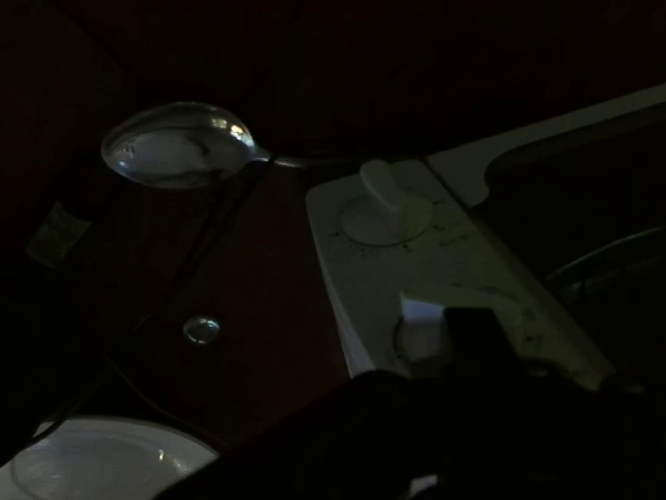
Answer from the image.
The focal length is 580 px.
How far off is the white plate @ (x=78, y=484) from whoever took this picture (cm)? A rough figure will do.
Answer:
Approximately 36 centimetres.
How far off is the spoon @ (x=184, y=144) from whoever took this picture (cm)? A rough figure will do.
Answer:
Approximately 24 centimetres.
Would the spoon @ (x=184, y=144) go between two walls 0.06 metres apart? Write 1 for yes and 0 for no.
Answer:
1
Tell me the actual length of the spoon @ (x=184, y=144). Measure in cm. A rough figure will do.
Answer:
My estimate is 6 centimetres.
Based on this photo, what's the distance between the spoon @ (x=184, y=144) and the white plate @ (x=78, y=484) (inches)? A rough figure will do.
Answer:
About 10 inches.
